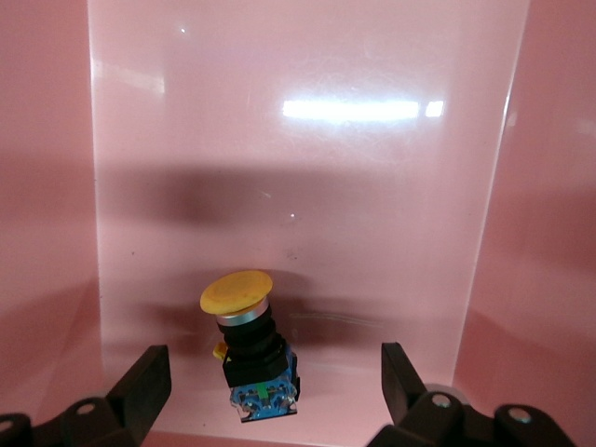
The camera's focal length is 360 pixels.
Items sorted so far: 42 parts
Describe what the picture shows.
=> A push button switch with a yellow mushroom-shaped head and a blue base lies in a shiny pink bin, with black gripper fingers at the bottom of the view.
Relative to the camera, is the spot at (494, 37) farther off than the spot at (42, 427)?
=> Yep.
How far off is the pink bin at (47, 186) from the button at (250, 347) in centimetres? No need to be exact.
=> 13 centimeters or so.
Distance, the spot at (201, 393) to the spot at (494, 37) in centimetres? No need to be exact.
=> ~26 centimeters
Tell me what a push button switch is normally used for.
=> Starting or stopping a machine
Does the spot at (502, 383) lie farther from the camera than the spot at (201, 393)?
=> Nope.
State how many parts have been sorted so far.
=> So far, 42 parts have been sorted.
